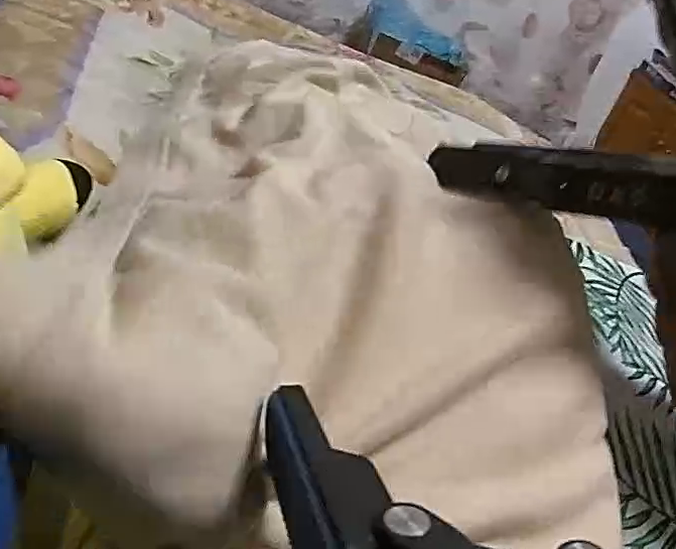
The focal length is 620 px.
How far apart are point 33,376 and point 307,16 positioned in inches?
78.41

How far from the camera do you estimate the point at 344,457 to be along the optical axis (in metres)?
0.096

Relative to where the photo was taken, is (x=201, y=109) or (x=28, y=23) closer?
(x=201, y=109)

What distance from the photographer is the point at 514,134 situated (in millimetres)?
1410

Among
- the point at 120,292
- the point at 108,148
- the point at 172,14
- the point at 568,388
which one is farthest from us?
the point at 172,14

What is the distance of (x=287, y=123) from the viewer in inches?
8.22

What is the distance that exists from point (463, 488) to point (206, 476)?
0.219 feet

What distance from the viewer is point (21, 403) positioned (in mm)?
94

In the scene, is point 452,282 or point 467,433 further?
point 452,282

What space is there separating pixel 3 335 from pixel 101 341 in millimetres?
18

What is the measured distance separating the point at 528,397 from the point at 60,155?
1.668ft

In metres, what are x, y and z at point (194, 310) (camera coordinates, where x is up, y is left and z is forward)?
(-0.007, 0.029, 0.122)

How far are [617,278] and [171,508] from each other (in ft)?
1.105

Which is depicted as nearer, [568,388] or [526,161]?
[568,388]

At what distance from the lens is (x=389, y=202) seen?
0.187 meters

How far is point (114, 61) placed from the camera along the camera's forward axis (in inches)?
31.04

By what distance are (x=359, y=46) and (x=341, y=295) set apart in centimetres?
185.6

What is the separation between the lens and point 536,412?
16.1 cm

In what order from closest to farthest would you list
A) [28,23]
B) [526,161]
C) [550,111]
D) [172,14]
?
1. [526,161]
2. [28,23]
3. [172,14]
4. [550,111]

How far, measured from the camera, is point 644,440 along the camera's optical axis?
0.258 meters

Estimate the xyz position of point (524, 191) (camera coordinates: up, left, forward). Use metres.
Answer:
(0.026, -0.062, 0.196)

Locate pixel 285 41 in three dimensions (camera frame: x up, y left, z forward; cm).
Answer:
(46.3, 8.8, 118.5)

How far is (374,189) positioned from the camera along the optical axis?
192 mm
